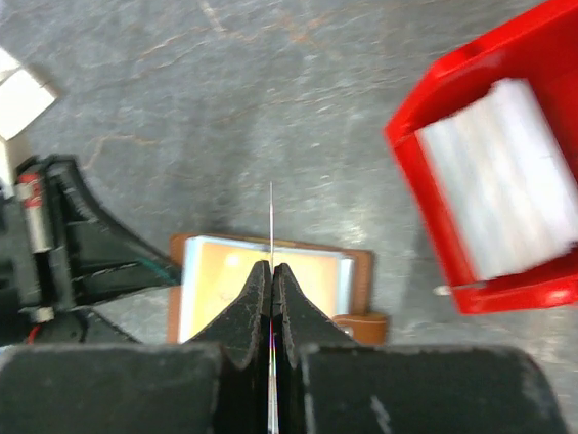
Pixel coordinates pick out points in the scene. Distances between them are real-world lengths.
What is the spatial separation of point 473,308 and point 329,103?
173 mm

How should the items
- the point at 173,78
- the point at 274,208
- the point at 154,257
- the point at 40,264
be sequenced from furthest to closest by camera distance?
the point at 173,78, the point at 274,208, the point at 154,257, the point at 40,264

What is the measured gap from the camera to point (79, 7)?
1.487ft

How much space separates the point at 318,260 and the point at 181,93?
0.21 metres

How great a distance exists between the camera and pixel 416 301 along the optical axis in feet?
0.86

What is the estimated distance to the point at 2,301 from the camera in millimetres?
406

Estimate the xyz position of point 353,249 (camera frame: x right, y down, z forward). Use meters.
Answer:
(0.045, 0.023, 0.285)

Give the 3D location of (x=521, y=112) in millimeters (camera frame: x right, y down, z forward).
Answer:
(111, -50, 195)

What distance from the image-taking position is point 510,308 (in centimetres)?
18.7

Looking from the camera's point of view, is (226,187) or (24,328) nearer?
(226,187)

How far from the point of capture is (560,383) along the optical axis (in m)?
0.23

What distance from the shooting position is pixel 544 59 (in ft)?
0.67

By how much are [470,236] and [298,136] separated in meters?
0.15

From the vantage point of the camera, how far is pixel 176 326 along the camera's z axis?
33.4cm

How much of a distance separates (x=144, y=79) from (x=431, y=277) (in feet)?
1.06

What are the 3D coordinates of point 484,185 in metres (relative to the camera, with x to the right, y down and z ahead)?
(0.097, -0.015, 0.201)

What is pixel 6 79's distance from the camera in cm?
21.7

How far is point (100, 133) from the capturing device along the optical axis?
1.376ft

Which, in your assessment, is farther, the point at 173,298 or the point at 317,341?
the point at 173,298

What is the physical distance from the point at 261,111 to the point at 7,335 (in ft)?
1.15

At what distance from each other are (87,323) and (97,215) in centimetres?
19.5

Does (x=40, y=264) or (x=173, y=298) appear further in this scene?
(x=173, y=298)

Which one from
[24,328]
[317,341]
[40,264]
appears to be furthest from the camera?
[24,328]
